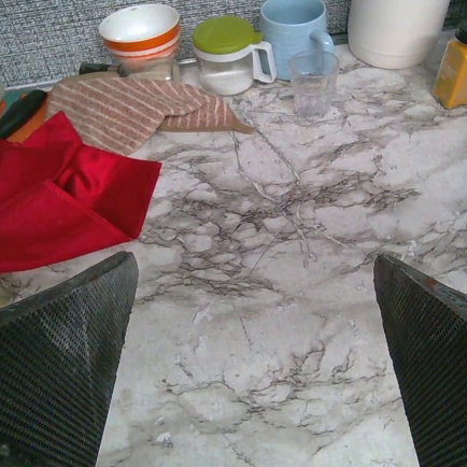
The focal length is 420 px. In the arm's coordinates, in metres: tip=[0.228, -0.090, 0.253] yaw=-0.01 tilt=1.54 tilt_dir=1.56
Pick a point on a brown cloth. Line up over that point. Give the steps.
Brown cloth: at (115, 112)
Going straight down, the gripper lands at: (266, 416)
Gap right in the picture ≈ -0.185 m
Gap up in the picture ≈ 0.351 m
Picture right, in the arm's axes = (cos(yaw), sin(yaw)) = (cos(-0.01), sin(-0.01)) = (1.000, -0.010)
Picture up, in the arm's axes = (-sin(yaw), cos(yaw)) = (0.010, 1.000)
Move = gap right * picture right + gap up * picture up = -0.185 * (1.000, -0.010) + 0.351 * (0.010, 1.000) = (-0.181, 0.353) m
New position = tip + move = (0.228, -0.090) + (-0.181, 0.353) = (0.047, 0.263) m
Length of the move = sqrt((-0.181)^2 + 0.353^2) = 0.397 m
Already lined up (within 0.02 m)? 0.397 >= 0.02, so no
